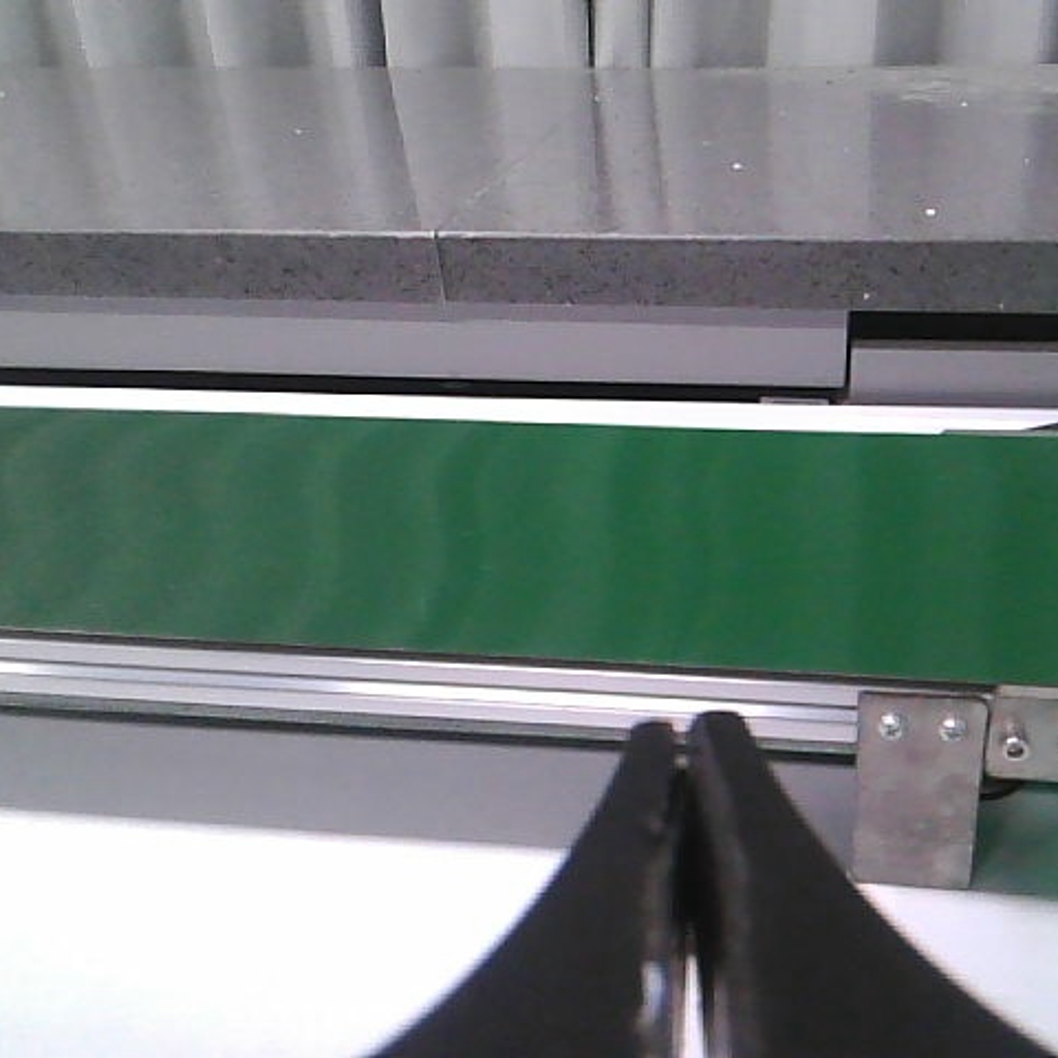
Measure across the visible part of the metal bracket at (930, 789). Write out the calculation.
Real span ~ 3.2 cm
Edge pixels: (857, 787), (979, 792)
Apparent span = sqrt((979 - 857)**2 + (792 - 787)**2) = 122 px
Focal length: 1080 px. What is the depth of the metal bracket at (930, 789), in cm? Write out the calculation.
Depth = focal length * real span / apparent span = 1080 * 3.2 / 122 = 28.3 cm
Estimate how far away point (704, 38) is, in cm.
110.9
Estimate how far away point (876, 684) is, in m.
0.288
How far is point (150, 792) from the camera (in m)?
0.357
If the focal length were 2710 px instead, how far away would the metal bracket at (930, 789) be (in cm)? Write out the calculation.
Depth = focal length * real span / apparent span = 2710 * 3.2 / 122 = 71.1 cm
